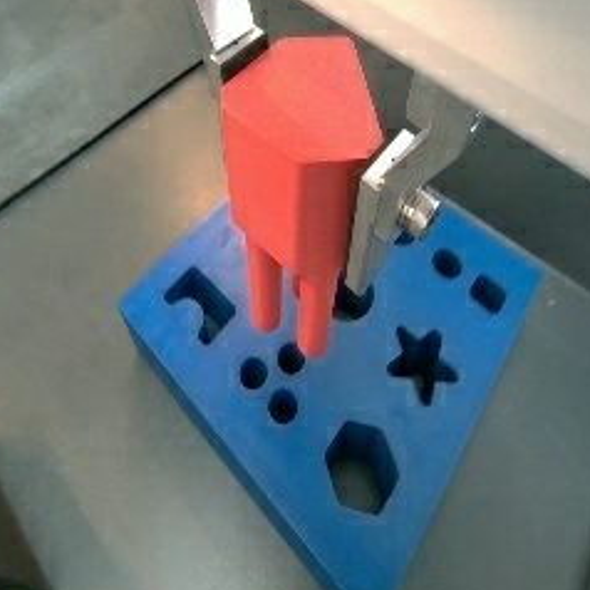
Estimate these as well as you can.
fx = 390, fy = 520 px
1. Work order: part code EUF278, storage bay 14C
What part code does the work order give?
EUF278
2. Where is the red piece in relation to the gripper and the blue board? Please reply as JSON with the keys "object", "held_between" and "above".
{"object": "red piece", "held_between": "metal gripper fingers", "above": "blue board"}
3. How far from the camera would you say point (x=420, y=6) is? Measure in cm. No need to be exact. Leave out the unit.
7
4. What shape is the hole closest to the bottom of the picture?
It is a hexagon.
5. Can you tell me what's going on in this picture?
A metal gripper is holding a red piece with round pegs over a blue board that has holes of various shapes cut into it, on a grey surface.
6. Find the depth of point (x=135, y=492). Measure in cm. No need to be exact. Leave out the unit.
27
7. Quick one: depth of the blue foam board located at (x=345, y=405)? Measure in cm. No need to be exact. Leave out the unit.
25
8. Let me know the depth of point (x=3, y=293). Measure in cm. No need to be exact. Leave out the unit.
34
